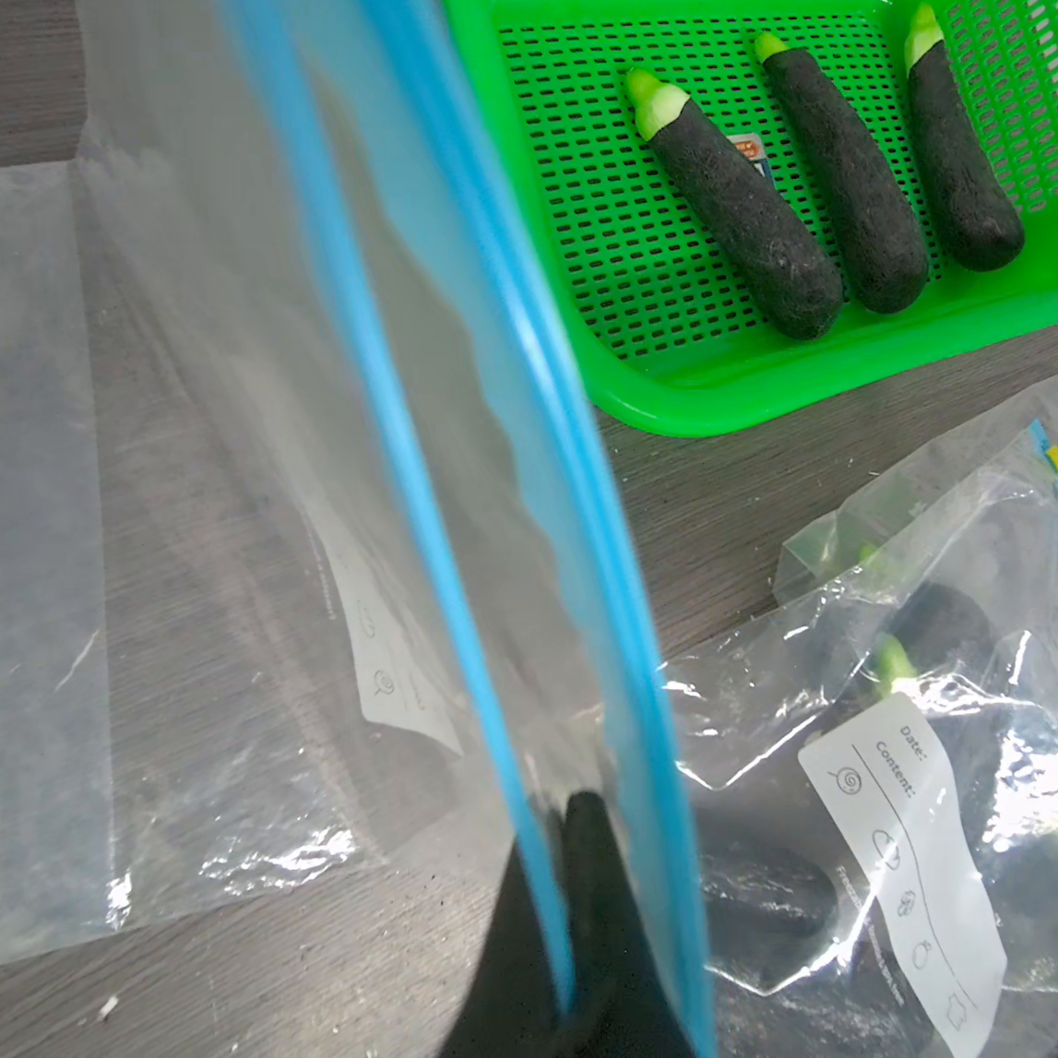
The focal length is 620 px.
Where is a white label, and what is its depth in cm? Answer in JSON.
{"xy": [877, 767], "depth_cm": 23.9}
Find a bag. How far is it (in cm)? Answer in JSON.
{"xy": [1000, 852], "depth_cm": 26.3}
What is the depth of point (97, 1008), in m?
0.215
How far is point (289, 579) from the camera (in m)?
0.245
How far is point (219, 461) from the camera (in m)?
0.241
